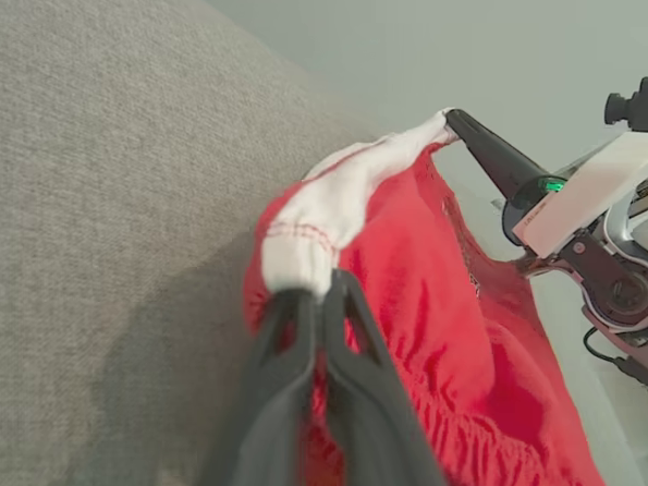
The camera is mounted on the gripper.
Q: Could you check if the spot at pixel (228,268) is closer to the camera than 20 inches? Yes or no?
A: yes
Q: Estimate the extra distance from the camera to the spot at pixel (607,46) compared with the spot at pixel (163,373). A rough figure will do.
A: 30 inches
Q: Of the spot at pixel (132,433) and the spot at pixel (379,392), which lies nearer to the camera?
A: the spot at pixel (379,392)
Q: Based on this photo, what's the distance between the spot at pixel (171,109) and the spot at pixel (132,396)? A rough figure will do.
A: 4 inches
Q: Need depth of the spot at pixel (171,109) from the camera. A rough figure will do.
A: 8 inches
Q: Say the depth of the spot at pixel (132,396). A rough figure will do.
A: 5 inches
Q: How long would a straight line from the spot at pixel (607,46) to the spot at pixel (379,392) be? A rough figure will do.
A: 39 inches
